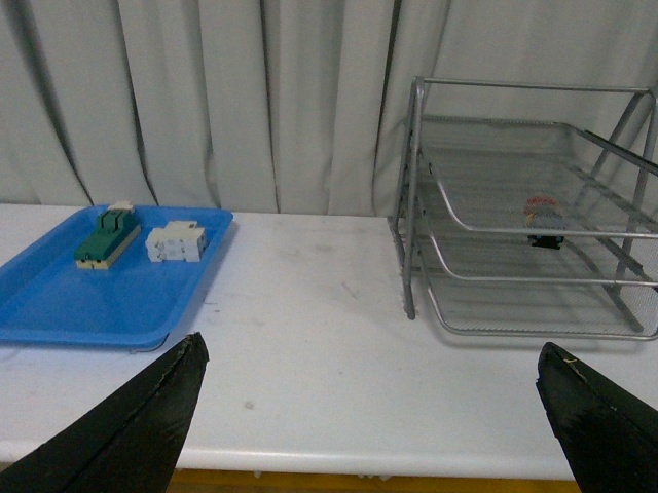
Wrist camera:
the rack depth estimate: 50.7 centimetres
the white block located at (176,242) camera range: 59.3 centimetres
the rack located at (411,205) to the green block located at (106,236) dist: 44.5 centimetres
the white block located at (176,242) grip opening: 8.5 centimetres
